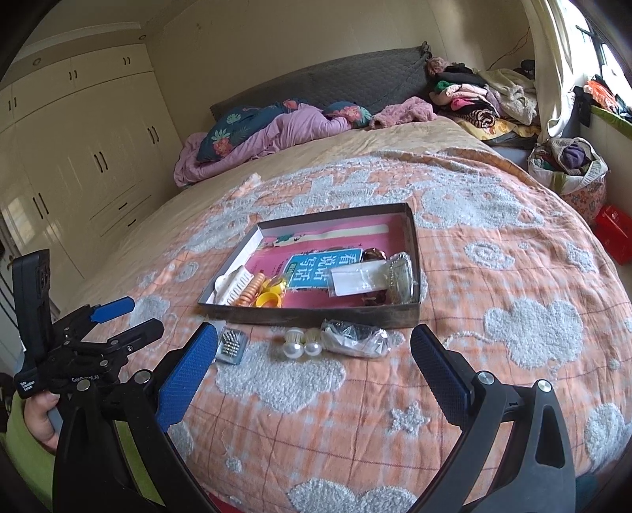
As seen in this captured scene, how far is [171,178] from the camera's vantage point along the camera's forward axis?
2.410 m

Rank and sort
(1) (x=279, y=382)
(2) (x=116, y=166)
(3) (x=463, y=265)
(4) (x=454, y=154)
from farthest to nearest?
(2) (x=116, y=166) → (4) (x=454, y=154) → (3) (x=463, y=265) → (1) (x=279, y=382)

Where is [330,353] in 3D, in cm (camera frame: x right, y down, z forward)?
(1.8, 10.6, 25.9)

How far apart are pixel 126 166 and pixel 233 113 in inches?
54.91

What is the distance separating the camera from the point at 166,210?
1.246 metres

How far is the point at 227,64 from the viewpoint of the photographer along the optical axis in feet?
5.984

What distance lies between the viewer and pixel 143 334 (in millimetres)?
152

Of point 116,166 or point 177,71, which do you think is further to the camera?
point 177,71

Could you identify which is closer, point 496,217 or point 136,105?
point 496,217

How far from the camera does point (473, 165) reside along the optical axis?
527 mm

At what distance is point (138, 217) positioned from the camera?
79.30 inches

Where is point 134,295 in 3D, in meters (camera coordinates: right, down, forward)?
(-0.470, 0.094, 0.502)

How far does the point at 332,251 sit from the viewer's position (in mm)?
397

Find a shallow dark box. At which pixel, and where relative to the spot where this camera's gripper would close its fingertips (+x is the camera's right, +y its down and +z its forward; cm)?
(308, 314), offset (-0.7, 2.5, 13.8)

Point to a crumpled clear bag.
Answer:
(354, 338)

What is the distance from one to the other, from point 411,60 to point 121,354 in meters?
2.284

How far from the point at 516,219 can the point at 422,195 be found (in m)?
0.215

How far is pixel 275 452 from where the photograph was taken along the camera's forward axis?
0.176 metres
